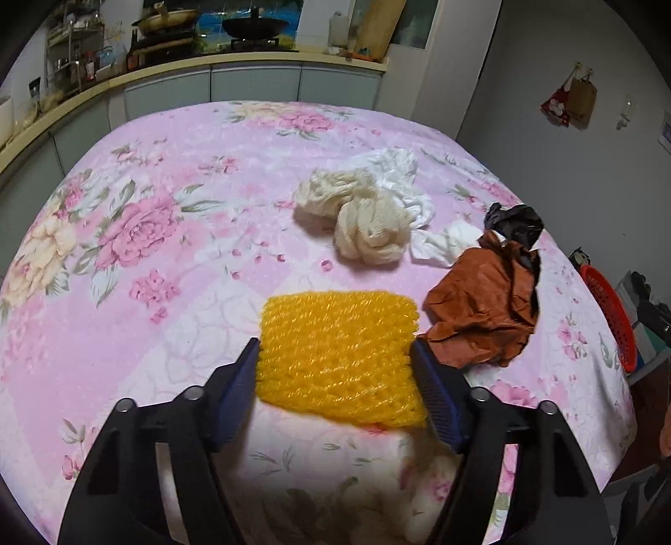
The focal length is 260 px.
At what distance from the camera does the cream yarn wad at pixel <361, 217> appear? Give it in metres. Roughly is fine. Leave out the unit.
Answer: 0.14
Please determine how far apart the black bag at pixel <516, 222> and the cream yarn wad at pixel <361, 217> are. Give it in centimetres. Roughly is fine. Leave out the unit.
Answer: 14
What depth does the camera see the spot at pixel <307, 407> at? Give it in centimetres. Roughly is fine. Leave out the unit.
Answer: 10
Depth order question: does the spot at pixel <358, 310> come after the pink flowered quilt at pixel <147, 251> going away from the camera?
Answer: no
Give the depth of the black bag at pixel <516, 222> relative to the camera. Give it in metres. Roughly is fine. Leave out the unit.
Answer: 0.17
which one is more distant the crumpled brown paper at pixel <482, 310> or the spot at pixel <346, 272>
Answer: spot at pixel <346, 272>
